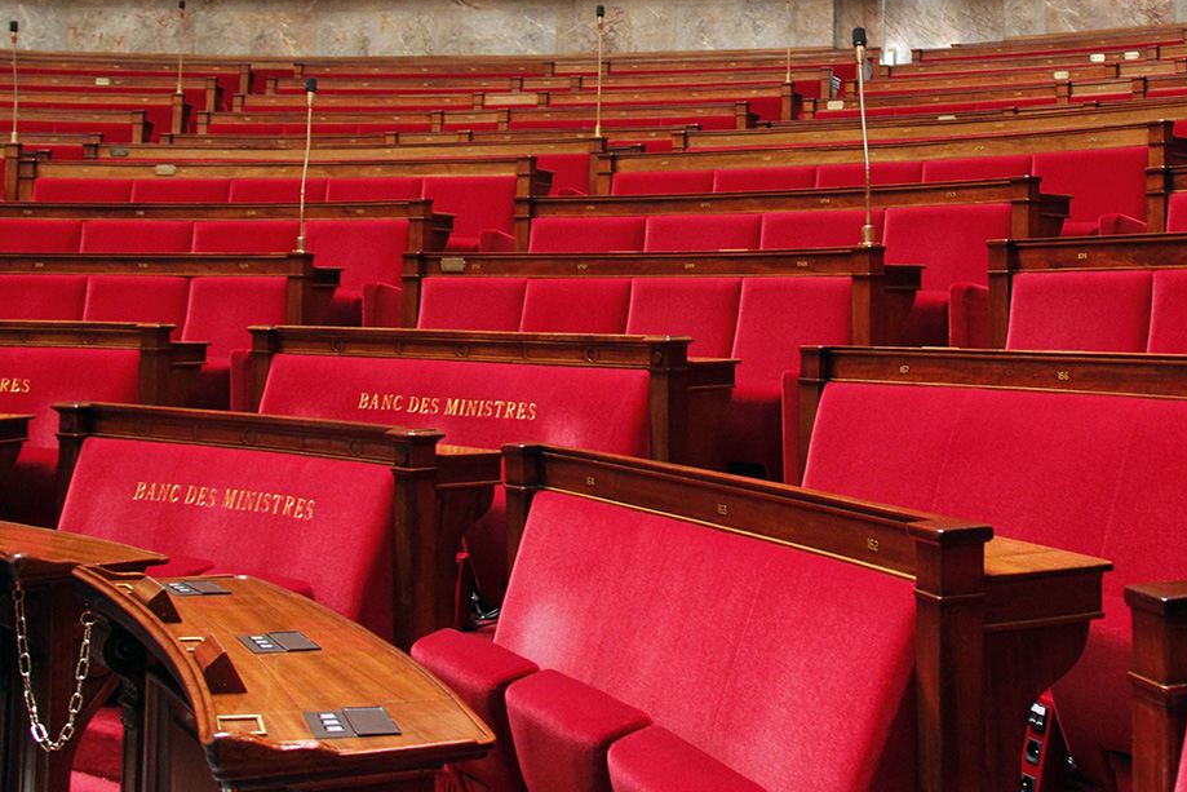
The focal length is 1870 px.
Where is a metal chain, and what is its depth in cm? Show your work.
Pixel: (29, 677)
Endpoints: (18, 584), (60, 750)
Span in pixels = √((60 - 18)² + (750 - 584)²) = 171 px
Actual span ≈ 31.7 cm
Depth = focal length × actual span / span in pixels = 1870 × 31.7 / 171 = 346.7 cm
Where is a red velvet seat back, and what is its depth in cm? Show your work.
Pixel: (470, 401)
Endpoints: (265, 385), (650, 416)
Span in pixels = √((650 - 265)² + (416 - 385)²) = 386 px
Actual span ≈ 94.6 cm
Depth = focal length × actual span / span in pixels = 1870 × 94.6 / 386 = 458.3 cm
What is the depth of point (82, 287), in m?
5.84
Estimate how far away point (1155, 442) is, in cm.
342.7
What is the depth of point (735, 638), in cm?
316.5
